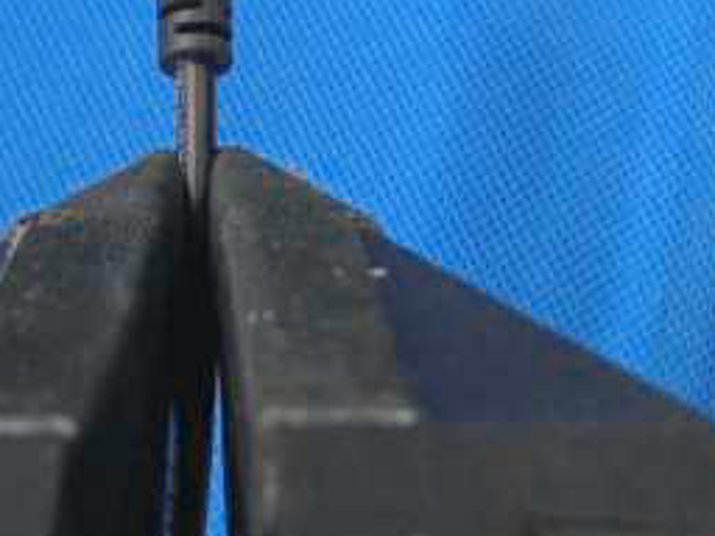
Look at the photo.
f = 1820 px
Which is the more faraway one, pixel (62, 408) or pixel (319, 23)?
Pixel (319, 23).

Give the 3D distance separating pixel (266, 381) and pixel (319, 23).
0.197 m.

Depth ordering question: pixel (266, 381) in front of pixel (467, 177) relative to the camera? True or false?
True.

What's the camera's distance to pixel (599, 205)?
0.279 m.

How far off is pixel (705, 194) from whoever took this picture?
0.281 m.

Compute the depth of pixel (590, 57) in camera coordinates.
0.286 m.

